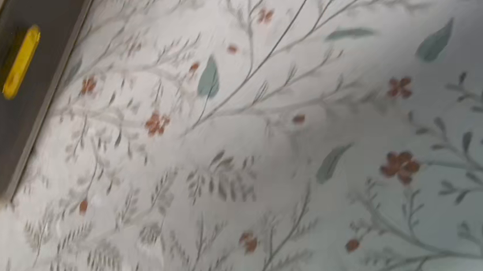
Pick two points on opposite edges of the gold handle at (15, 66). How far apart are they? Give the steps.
True size ≈ 5.1 cm
Edges: (3, 95), (32, 26)
Size in pixels = √((32 − 3)² + (95 − 26)²) = 75 px
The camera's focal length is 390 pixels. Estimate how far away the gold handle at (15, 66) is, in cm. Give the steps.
Depth = focal length × true size / size in pixels = 390 × 5.1 / 75 = 26.5 cm
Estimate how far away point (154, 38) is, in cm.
31.7
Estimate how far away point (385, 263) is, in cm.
21.4
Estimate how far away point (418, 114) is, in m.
0.23
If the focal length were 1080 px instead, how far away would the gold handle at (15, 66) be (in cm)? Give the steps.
Depth = focal length × true size / size in pixels = 1080 × 5.1 / 75 = 73.4 cm
